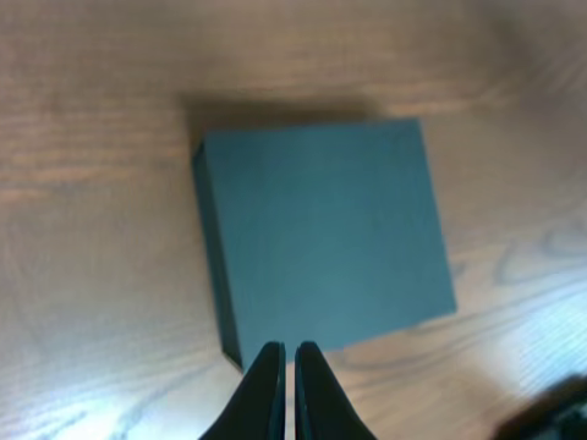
i need the depth for pixel <256, 314>
Answer in centimetres. Number only.
Answer:
28.9
i need the depth for pixel <525, 264>
Answer in centimetres. Number only.
Answer:
51.3
i need the depth for pixel <586, 139>
Answer in centimetres. Number only.
Answer:
59.0
i need the depth for pixel <296, 154>
Answer in centimetres. Number only.
Answer:
31.8
i need the depth for pixel <153, 276>
Answer in centimetres. Number only.
Answer:
34.5
i need the depth for pixel <360, 412>
Answer in centimetres. Number only.
Answer:
40.3
Length of the straight line joining pixel <525, 264> and pixel <586, 139>? Answer in centimetres. Number only.
Answer:
23.5
Pixel <118, 105> is how far from the camera? Answer in centimetres. Number only.
Answer:
35.1
